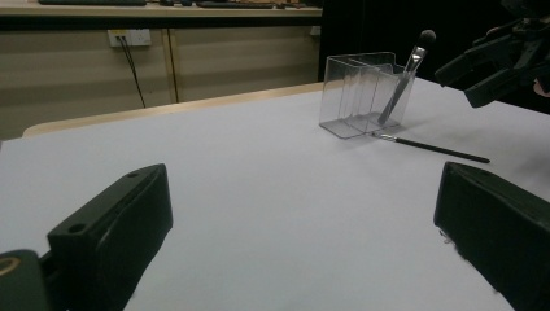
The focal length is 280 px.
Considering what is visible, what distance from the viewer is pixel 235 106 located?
47.1 cm

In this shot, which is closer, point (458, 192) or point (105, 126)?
point (458, 192)

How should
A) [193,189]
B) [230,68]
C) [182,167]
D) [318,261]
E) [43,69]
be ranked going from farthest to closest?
[230,68] > [43,69] > [182,167] > [193,189] > [318,261]

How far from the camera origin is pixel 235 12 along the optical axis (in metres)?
1.172

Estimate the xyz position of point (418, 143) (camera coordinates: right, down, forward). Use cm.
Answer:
(19.6, -1.8, 38.4)

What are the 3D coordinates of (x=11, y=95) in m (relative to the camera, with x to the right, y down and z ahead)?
(-1.052, -0.242, 1.113)

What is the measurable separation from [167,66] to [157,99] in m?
0.177

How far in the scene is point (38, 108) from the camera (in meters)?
1.180

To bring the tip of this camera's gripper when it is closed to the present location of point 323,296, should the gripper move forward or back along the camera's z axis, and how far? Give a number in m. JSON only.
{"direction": "forward", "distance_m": 0.076}

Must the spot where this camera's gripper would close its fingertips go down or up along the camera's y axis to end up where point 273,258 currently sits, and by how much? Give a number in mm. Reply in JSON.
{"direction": "down", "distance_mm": 70}

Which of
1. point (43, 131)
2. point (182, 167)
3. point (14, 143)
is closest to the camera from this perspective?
point (182, 167)

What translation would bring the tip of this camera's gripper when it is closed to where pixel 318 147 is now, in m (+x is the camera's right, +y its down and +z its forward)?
(0.047, -0.019, 0.255)

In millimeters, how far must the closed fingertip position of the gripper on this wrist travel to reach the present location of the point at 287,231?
136

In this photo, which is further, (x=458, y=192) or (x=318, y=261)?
(x=318, y=261)

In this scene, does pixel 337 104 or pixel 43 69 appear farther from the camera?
pixel 43 69

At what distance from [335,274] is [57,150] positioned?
0.336 meters

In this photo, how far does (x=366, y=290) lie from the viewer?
0.194 meters

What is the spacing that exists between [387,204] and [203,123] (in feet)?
0.885

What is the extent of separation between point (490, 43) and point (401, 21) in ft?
3.015

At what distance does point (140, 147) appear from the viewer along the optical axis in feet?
1.132

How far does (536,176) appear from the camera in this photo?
33.2 centimetres

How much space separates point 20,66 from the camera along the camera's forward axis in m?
1.091

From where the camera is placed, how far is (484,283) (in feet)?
0.667

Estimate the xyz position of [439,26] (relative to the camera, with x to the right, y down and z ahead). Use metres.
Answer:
(0.578, -0.458, 0.987)

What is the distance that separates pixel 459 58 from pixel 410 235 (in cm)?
25.3

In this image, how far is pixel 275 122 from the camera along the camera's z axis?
426mm

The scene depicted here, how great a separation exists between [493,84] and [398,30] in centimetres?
100.8
